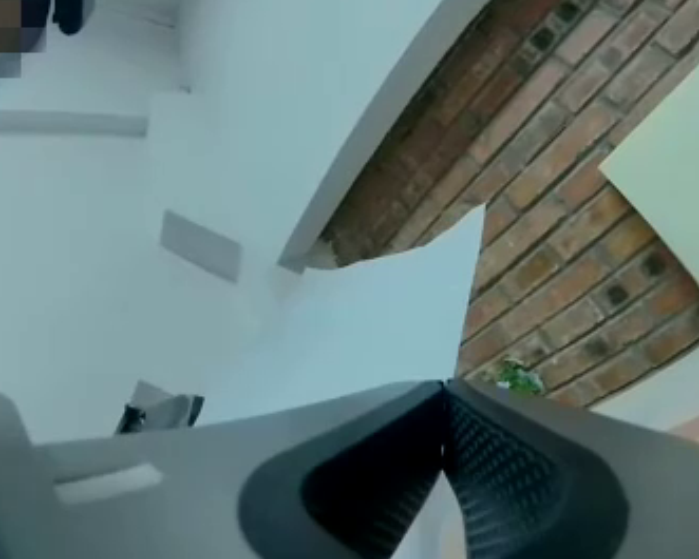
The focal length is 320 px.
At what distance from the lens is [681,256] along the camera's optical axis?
26.7 centimetres

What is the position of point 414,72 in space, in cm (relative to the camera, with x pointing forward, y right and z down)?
(48.9, 10.0, -36.8)

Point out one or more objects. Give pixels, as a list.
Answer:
- sheet (381, 304)

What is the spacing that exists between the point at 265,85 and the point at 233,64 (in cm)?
24.7

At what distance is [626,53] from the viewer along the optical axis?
0.29 metres

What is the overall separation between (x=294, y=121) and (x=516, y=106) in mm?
468

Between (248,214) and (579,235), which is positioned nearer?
(579,235)

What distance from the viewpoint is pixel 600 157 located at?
1.196ft

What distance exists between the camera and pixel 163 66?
3.903 ft

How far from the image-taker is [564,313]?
466 mm

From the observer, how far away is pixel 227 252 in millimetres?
860

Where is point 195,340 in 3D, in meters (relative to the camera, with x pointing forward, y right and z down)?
(0.810, -0.383, 0.155)

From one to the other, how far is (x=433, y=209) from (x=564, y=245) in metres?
0.27

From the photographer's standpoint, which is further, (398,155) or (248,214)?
(248,214)

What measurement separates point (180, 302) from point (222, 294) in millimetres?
111

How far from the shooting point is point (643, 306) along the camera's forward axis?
1.195 ft

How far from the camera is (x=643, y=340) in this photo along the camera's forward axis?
37.3 centimetres

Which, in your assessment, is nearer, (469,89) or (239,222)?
(469,89)
